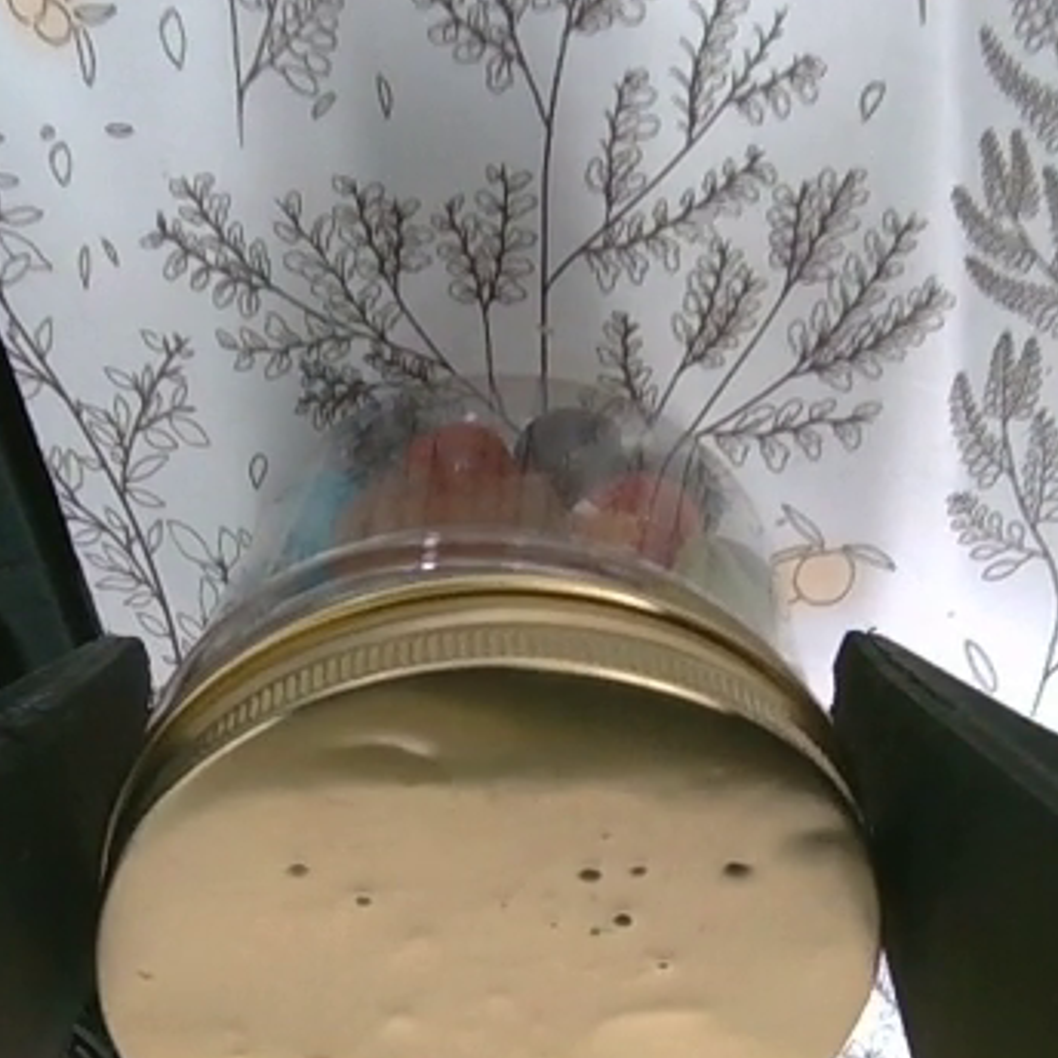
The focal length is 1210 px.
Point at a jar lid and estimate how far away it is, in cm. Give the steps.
Location: (490, 924)
Edge pixels: (98, 950), (865, 860)
Span in the image = √((865 - 98)² + (950 - 860)²) = 772 px
Actual span ≈ 7.4 cm
Distance from the camera = focal length · actual span / span in the image = 1210 · 7.4 / 772 = 11.6 cm
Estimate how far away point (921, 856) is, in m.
0.12
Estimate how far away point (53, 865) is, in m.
0.12
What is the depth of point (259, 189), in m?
0.16
